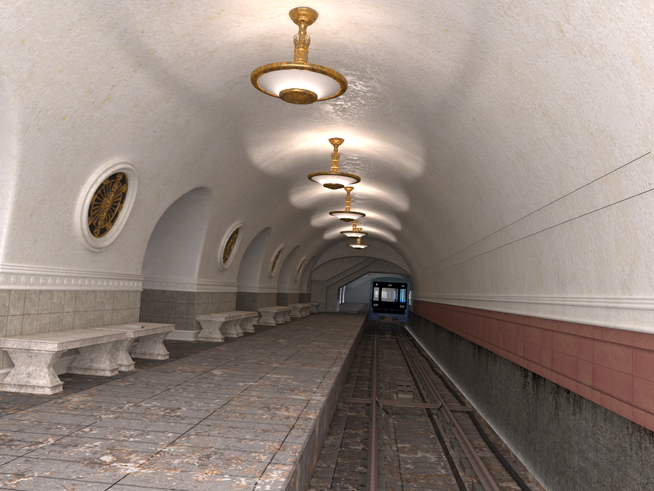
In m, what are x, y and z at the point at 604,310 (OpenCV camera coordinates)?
(2.38, 0.56, 4.85)

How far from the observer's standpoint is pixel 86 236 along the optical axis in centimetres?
681

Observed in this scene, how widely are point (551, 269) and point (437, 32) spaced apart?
9.40 ft

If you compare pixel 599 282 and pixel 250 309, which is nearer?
pixel 599 282

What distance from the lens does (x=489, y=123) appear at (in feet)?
21.2

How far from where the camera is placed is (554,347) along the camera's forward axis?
6.19 metres

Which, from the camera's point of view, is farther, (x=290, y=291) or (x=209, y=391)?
(x=290, y=291)

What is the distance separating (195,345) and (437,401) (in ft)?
16.0

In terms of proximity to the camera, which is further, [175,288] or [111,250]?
[175,288]

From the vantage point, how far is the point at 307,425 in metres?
4.78

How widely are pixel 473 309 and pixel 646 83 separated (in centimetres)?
827

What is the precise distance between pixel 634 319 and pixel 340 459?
4.35m

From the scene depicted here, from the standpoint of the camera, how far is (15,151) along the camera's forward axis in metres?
5.30

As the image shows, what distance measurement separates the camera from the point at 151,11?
5.29 metres

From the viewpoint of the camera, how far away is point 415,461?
25.8 feet

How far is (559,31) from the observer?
410 centimetres

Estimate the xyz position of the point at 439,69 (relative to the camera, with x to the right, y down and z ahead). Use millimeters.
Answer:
(1239, -1933, 6223)

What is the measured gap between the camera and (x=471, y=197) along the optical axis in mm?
9267

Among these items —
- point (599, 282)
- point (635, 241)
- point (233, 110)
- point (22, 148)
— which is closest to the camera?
point (635, 241)

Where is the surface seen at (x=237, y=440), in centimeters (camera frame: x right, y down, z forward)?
(-67, 144, 420)

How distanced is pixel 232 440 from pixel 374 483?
2.27 metres

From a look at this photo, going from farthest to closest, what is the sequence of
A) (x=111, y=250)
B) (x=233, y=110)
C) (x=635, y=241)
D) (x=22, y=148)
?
(x=233, y=110), (x=111, y=250), (x=22, y=148), (x=635, y=241)

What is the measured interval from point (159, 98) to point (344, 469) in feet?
16.4
